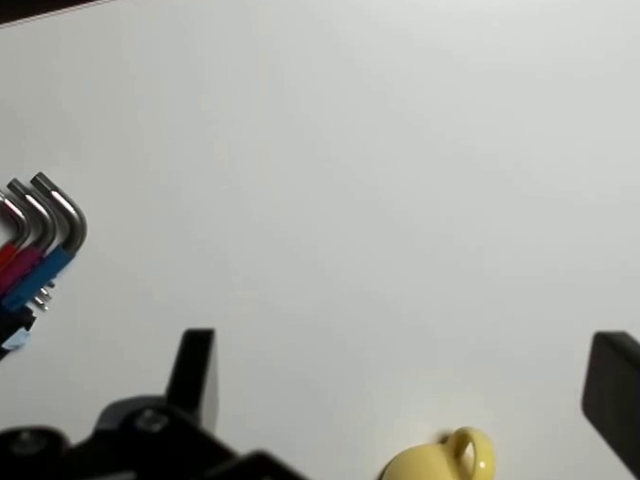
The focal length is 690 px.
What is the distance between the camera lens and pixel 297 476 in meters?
0.09

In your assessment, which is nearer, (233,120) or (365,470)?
(233,120)

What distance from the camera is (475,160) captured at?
49.1 centimetres

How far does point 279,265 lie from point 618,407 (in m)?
0.36

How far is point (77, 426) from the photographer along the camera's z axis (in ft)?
1.72

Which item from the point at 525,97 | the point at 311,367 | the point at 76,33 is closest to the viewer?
the point at 76,33

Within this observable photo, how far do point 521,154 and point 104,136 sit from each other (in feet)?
0.94

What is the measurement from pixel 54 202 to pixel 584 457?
0.46 m

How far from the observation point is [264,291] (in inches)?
19.85

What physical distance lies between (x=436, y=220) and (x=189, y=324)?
0.20m

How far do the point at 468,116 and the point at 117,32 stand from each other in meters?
0.24

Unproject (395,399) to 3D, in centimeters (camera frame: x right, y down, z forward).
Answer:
(5.9, 12.5, 54.0)

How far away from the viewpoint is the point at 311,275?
0.50m

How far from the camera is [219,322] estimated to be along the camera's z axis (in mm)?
508

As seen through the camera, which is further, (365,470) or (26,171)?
(365,470)

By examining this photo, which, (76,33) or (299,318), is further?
(299,318)

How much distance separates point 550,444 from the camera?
56.4cm

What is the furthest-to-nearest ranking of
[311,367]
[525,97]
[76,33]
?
[311,367] > [525,97] > [76,33]

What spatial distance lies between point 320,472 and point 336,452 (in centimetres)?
2.2

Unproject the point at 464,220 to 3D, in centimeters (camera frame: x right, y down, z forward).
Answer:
(10.3, -1.3, 50.3)

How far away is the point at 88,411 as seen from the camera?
520 millimetres

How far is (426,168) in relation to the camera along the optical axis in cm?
48.9

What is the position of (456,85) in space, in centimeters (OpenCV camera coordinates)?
(9.0, -10.3, 47.4)
